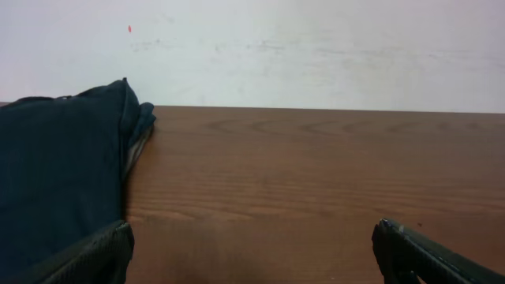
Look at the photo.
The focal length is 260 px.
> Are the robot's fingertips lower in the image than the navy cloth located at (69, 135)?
Yes.
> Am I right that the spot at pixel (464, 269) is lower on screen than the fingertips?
Yes.
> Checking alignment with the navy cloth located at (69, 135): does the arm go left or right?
Left.
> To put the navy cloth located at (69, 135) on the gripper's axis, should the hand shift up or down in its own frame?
Down.
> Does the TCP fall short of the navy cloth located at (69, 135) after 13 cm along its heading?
Yes.
